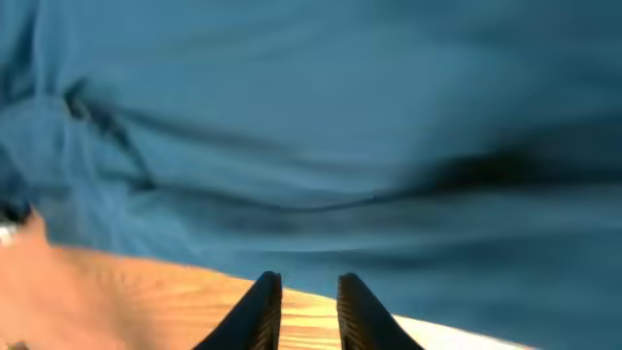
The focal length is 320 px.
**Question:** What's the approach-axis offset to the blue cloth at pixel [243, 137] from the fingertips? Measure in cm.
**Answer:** Close to 15.6 centimeters.

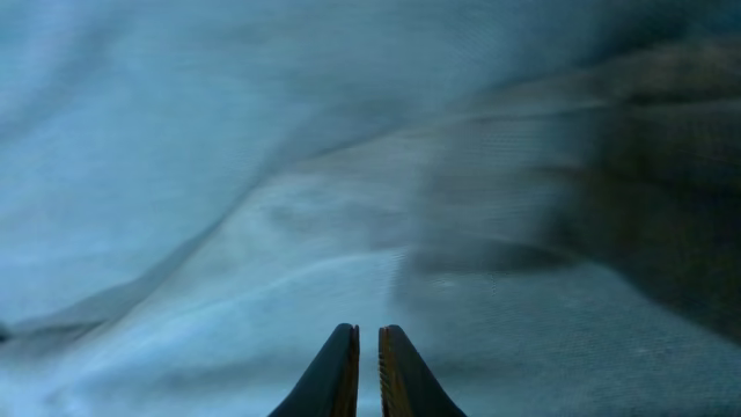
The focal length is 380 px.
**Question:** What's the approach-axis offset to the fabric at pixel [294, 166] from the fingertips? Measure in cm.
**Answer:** Close to 5.5 centimeters.

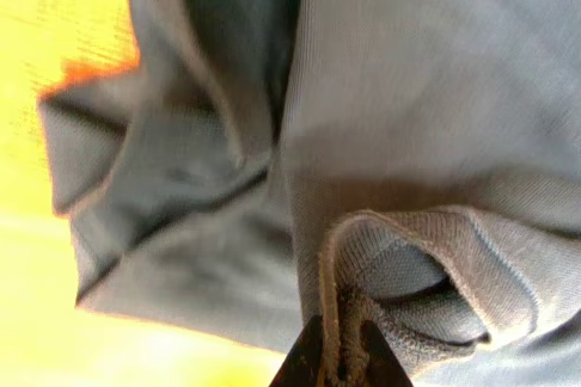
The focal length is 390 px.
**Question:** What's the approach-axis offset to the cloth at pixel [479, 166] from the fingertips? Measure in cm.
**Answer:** Close to 11.8 centimeters.

